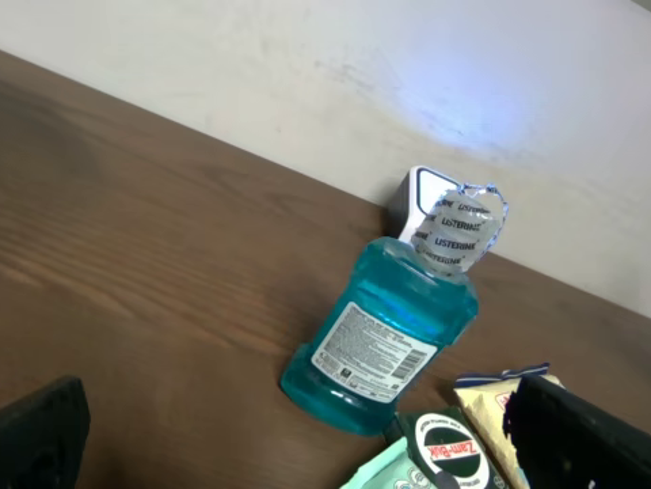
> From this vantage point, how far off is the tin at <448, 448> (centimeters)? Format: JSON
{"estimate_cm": 29.3}
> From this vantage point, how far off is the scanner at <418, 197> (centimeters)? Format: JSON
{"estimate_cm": 53.1}
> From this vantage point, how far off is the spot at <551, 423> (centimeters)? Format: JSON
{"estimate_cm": 8.4}
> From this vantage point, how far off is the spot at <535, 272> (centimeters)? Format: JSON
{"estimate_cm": 73.0}
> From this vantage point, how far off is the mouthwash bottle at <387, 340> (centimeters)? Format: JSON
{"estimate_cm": 25.5}
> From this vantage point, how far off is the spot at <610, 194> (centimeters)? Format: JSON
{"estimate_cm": 67.0}
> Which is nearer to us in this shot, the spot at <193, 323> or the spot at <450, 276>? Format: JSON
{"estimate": "spot at <450, 276>"}
